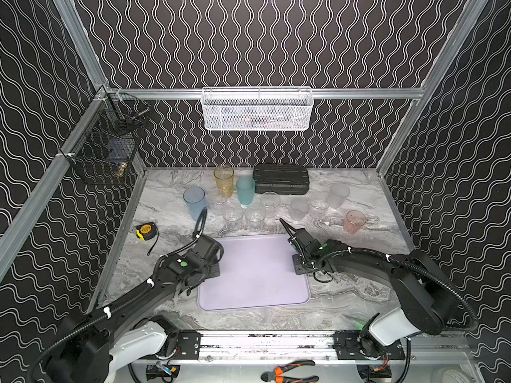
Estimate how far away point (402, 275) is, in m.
0.461
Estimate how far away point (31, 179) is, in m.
0.629
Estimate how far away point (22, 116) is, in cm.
60.4
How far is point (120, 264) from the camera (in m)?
0.927
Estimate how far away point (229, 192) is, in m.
1.090
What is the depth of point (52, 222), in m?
0.700
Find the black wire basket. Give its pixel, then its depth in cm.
(103, 146), 95.2 cm
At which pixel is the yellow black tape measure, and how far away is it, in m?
(145, 231), 0.975 m
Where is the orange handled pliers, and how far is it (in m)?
(276, 375), 0.700 m
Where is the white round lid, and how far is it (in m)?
(448, 376), 0.714 m
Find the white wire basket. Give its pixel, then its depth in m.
(249, 109), 0.615 m
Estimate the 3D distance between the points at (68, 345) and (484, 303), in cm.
100.7
